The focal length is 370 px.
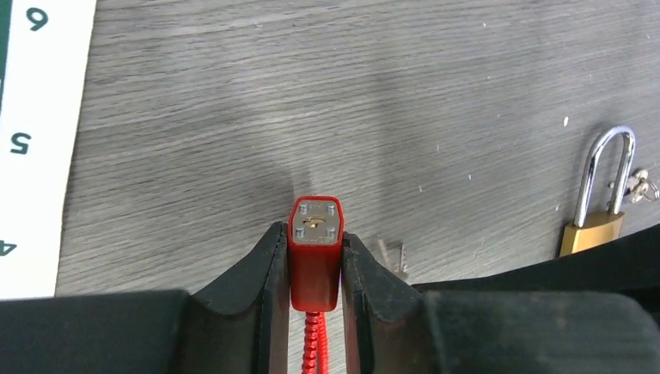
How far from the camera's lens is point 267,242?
0.380 feet

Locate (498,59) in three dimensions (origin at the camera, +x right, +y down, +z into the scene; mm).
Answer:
(87, -66, 192)

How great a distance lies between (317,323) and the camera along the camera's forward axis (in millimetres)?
139

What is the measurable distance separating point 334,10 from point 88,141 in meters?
0.102

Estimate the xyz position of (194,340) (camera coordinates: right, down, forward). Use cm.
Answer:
(-1.3, 1.4, 3.4)

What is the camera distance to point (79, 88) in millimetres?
117

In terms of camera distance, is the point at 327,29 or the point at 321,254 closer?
the point at 321,254

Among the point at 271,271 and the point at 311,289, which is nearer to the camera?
the point at 271,271

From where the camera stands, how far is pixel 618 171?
0.271 metres

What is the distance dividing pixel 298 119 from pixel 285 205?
0.038 meters

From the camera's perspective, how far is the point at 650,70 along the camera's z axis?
0.839 ft

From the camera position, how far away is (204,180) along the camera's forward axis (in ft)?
0.474

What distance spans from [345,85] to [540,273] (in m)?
0.108

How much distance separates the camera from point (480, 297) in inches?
1.33

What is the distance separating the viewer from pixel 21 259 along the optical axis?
12.3 cm

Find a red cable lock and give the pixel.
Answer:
[316, 249]

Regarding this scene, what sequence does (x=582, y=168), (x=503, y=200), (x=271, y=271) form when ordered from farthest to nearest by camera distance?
(x=582, y=168) > (x=503, y=200) > (x=271, y=271)

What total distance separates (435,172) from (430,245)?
0.144 ft
